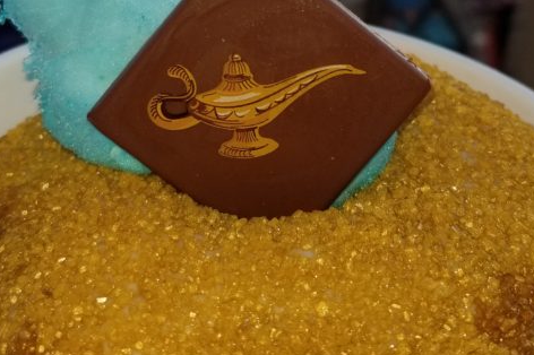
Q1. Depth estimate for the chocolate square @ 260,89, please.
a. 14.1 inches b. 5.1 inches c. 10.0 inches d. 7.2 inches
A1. b.

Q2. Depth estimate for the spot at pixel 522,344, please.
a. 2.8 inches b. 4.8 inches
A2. b.

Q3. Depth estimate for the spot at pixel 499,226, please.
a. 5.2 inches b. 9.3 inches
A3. a.

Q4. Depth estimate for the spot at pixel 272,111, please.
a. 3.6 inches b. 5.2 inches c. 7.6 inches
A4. b.

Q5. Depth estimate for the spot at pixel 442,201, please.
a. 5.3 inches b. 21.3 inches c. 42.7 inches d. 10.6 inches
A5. a.

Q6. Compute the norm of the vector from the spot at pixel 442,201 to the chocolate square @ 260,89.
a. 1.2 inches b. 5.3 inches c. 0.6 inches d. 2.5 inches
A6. a.

